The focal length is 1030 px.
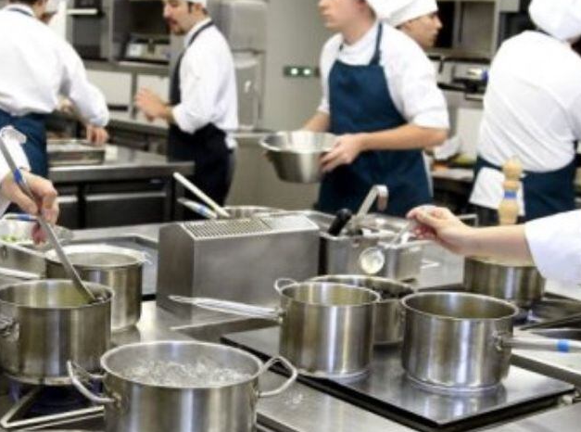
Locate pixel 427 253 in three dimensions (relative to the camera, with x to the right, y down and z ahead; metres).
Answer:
(0.32, 0.09, 2.42)

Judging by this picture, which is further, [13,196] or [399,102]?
[399,102]

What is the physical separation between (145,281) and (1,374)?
1.90 feet

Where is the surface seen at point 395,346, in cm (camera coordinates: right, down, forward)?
(16, 20, 160)

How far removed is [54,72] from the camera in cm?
357

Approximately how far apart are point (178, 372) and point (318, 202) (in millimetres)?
1971

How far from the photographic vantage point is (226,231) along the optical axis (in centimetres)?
180

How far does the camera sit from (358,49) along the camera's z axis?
312cm

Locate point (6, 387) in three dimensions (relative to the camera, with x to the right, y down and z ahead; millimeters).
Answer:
(-396, 239, 1442)

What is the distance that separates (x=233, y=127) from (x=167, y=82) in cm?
185

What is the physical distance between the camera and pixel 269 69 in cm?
625

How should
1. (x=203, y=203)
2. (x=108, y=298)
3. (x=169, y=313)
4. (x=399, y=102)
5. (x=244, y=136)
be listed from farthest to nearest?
(x=244, y=136) → (x=399, y=102) → (x=203, y=203) → (x=169, y=313) → (x=108, y=298)

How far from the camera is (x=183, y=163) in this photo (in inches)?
165

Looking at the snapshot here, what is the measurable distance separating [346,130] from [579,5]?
0.80 metres

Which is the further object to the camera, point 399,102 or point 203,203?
point 399,102

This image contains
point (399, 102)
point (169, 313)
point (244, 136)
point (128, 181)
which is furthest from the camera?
point (244, 136)

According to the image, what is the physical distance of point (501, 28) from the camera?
13.5 feet

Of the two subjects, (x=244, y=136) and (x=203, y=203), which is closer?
(x=203, y=203)

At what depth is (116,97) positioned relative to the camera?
7.79 metres

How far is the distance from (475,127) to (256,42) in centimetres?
146

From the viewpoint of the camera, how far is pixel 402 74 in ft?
9.95

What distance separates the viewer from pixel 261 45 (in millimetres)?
5750

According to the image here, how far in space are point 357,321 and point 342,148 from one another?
142 cm
